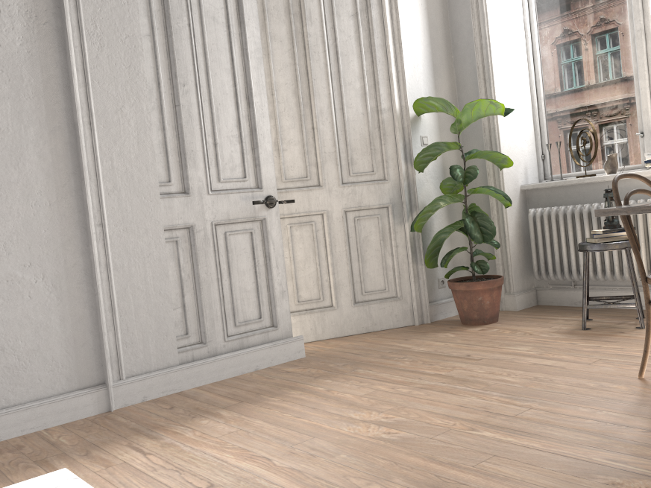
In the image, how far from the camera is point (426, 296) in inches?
190

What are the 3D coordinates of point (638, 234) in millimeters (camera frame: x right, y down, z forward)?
(2091, -65, 4365)

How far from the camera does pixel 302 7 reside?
4.57 metres

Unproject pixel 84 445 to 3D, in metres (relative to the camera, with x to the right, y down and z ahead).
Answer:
(-1.03, 0.86, 2.87)

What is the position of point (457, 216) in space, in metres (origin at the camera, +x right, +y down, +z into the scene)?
(1.03, -0.22, 5.14)

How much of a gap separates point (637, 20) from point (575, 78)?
1.96ft

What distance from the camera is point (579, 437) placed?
2311mm

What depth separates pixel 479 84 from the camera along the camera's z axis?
16.3 feet

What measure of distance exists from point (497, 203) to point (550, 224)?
0.42m

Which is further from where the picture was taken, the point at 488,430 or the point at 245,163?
the point at 245,163

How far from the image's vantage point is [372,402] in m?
3.01

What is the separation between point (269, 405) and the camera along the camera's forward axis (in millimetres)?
3150

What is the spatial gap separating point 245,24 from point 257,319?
1785 mm

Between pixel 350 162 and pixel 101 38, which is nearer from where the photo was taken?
pixel 101 38

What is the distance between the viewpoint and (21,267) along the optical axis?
316 centimetres

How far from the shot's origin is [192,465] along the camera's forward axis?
8.12 feet

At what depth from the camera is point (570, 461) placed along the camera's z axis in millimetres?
2118

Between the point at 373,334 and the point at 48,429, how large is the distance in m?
2.23

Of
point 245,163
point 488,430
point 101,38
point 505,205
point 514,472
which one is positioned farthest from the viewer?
point 505,205

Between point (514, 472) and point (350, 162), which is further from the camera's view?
point (350, 162)

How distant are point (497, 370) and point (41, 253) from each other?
231 cm

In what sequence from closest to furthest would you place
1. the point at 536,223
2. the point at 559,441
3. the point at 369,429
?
1. the point at 559,441
2. the point at 369,429
3. the point at 536,223

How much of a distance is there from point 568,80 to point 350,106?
5.64 ft
